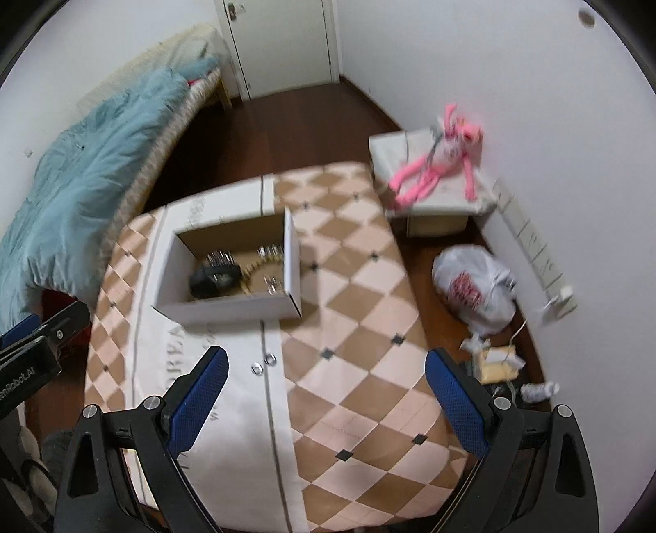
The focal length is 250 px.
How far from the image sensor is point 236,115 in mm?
1691

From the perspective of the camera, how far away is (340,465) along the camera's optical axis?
8.63 inches

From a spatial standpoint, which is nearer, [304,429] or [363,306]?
[304,429]

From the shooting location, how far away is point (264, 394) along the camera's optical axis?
0.27 m

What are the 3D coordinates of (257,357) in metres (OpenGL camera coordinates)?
(-0.084, -0.095, -0.290)

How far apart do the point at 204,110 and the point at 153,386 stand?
2.48 metres

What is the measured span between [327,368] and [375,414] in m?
0.08

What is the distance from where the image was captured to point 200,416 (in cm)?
7.7

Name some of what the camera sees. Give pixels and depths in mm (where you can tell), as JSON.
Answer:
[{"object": "checkered cloth", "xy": [361, 304], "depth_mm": 311}, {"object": "pink plush toy", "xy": [439, 164], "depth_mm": 721}, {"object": "wooden bead bracelet", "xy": [256, 271]}, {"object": "plastic bag", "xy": [472, 287], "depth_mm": 574}, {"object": "black band", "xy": [213, 281]}, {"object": "open cardboard box", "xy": [230, 310], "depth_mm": 271}]

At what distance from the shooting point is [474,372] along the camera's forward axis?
1.975 ft

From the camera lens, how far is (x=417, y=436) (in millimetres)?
225

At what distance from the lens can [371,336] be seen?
0.29 meters

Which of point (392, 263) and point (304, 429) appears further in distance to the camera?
point (392, 263)

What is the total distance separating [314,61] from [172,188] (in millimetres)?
1687

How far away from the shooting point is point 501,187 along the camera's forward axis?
59.5 centimetres

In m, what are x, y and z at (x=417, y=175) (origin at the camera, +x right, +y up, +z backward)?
(0.312, 0.355, -0.776)

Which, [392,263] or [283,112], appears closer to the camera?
[392,263]

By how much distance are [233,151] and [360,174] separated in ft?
4.15
